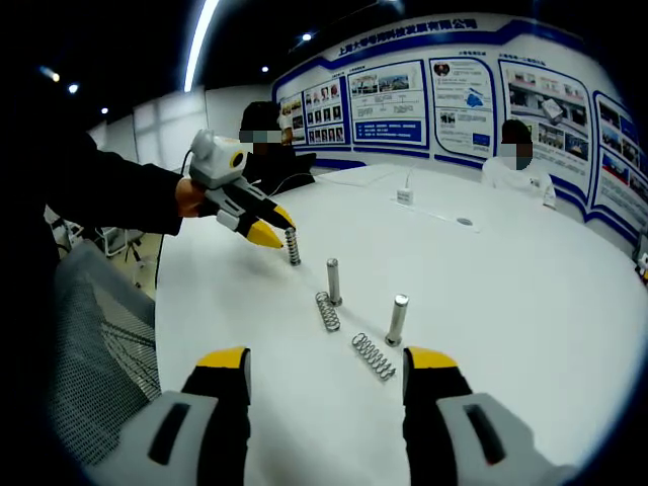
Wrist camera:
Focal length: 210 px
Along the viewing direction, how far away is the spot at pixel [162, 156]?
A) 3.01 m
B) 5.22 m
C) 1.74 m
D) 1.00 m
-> A) 3.01 m
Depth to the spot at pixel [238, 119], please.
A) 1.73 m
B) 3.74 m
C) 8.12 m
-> B) 3.74 m
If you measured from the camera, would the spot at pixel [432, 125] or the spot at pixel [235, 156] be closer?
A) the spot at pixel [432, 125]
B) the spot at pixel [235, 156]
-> B) the spot at pixel [235, 156]
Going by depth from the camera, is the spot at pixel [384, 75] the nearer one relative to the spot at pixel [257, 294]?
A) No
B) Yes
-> A) No
